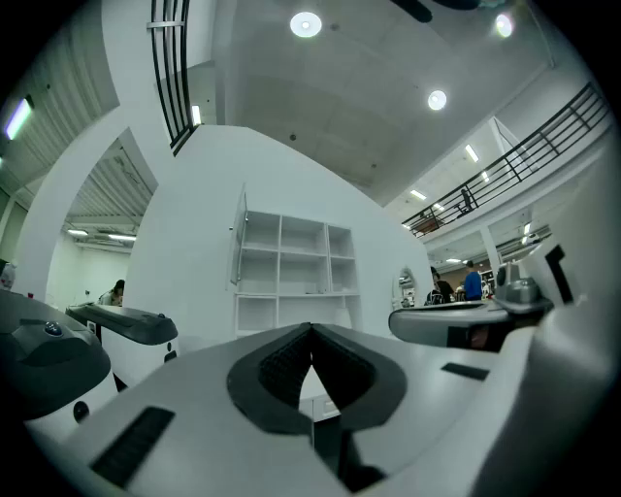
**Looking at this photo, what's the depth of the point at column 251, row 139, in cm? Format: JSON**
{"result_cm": 183.8}

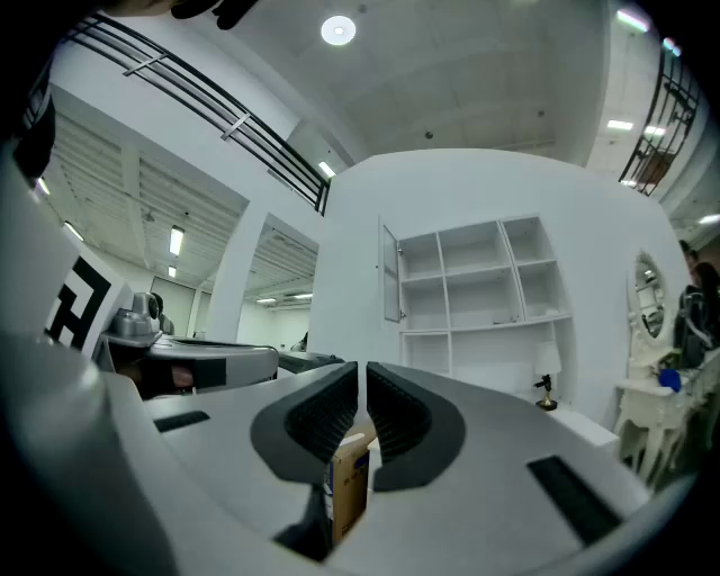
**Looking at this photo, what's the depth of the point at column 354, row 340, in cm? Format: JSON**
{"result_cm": 146.5}

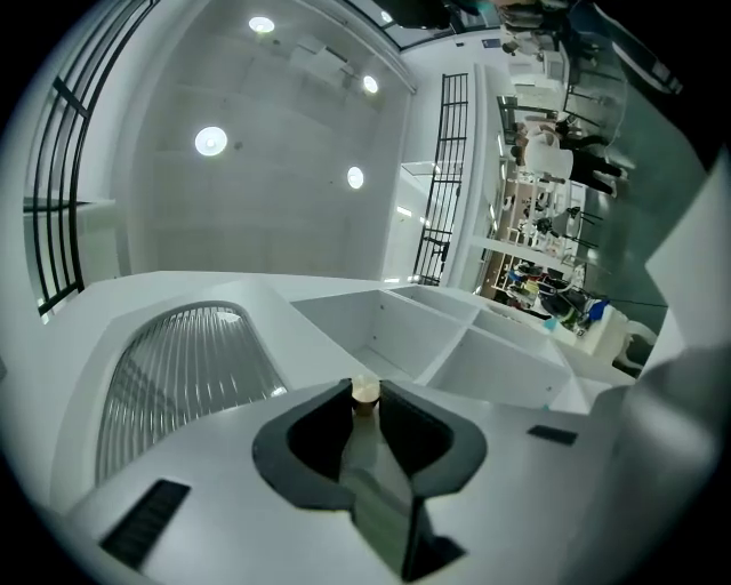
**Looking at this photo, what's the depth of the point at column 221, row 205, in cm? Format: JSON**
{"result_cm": 301.8}

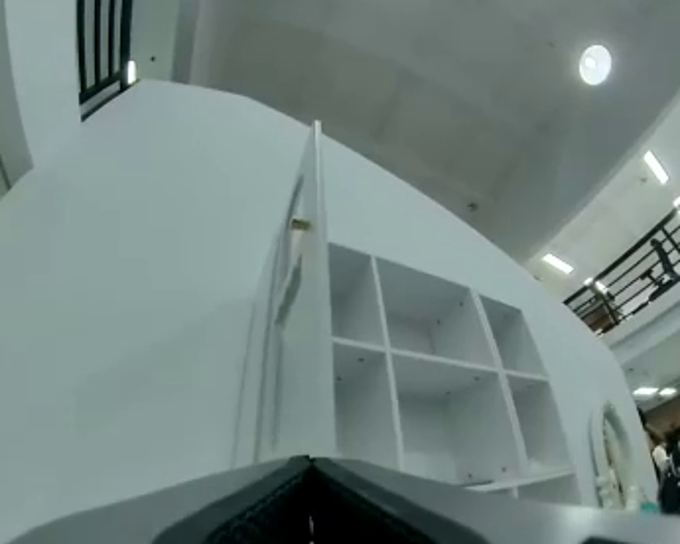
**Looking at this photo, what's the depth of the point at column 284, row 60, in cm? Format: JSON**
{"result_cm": 411.0}

